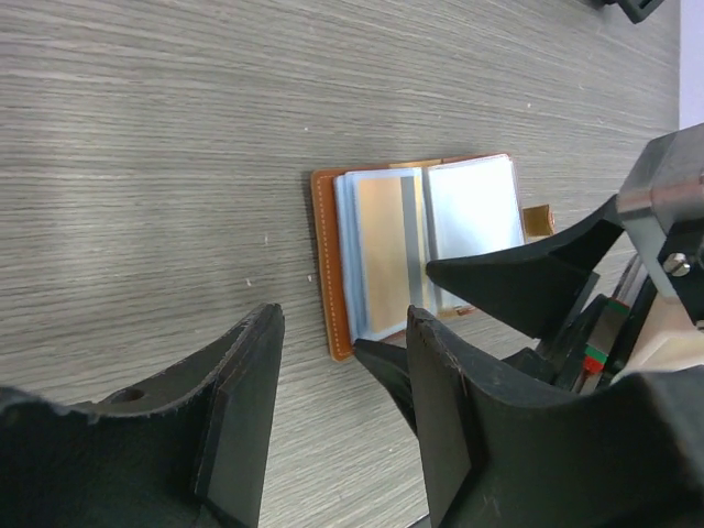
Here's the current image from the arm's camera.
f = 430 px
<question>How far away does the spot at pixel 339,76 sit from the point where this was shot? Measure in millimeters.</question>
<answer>Roughly 237 millimeters from the viewpoint.</answer>
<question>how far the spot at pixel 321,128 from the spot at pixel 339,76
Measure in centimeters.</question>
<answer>Somewhere around 3.3 centimeters.</answer>
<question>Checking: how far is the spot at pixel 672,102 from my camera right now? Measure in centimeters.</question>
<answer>About 55.5 centimeters from the camera.</answer>
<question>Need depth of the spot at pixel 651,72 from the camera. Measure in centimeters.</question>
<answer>Its depth is about 51.1 centimeters.</answer>
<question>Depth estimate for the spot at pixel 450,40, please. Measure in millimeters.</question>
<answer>Looks like 291 millimeters.</answer>
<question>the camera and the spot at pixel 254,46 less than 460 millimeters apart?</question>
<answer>yes</answer>
